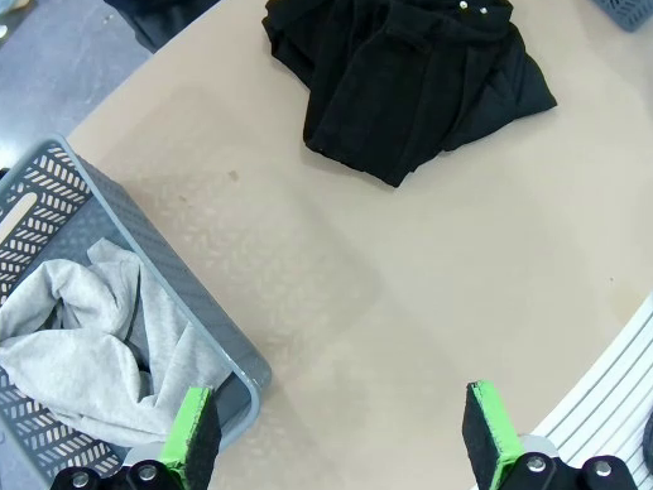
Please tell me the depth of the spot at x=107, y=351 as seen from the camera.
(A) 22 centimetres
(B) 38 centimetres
B
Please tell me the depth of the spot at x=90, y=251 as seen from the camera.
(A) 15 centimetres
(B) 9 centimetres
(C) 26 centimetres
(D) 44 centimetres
D
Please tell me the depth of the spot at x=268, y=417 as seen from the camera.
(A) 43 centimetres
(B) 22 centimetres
A
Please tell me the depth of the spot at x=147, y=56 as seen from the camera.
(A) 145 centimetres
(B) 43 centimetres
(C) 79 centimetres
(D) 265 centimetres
A
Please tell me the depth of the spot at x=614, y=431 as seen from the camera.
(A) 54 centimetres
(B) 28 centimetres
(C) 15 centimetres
A
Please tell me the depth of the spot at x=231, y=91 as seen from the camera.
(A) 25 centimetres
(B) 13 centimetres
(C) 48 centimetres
C
